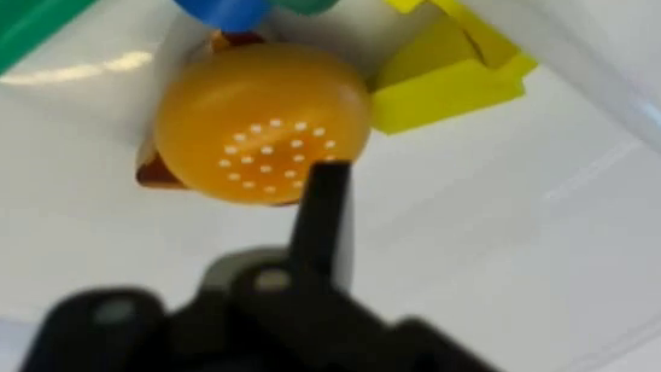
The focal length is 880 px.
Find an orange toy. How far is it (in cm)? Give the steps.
Pixel: (264, 122)
Edge pixels: (153, 125), (370, 125)
Size in the image = 370 − 153 = 217 px
Physical size ≈ 6.6 cm
Distance = focal length × physical size ÷ size in the image = 880 × 6.6 ÷ 217 = 26.8 cm
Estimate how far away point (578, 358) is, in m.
0.516
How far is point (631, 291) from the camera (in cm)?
47.0
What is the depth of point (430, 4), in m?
0.286
